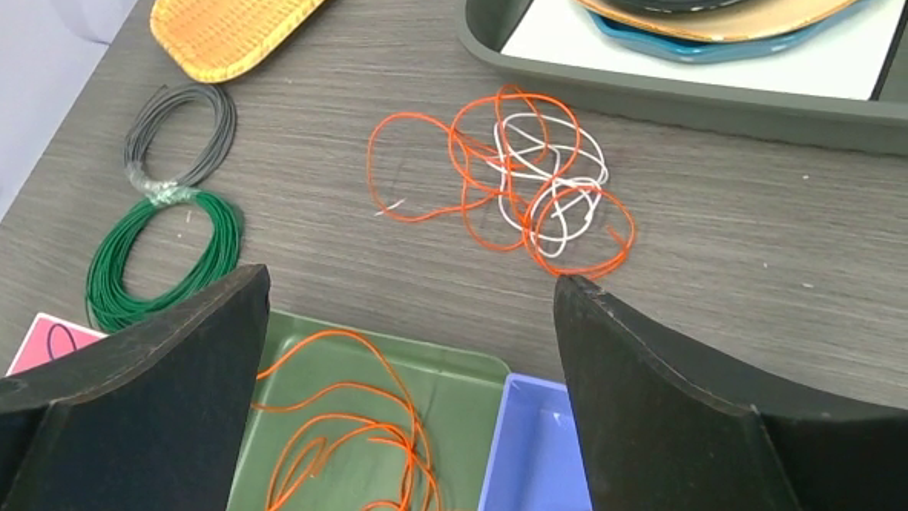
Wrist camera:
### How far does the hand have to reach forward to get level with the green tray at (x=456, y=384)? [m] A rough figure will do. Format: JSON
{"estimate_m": 0.07}

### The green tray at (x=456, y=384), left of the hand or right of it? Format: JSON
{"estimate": "right"}

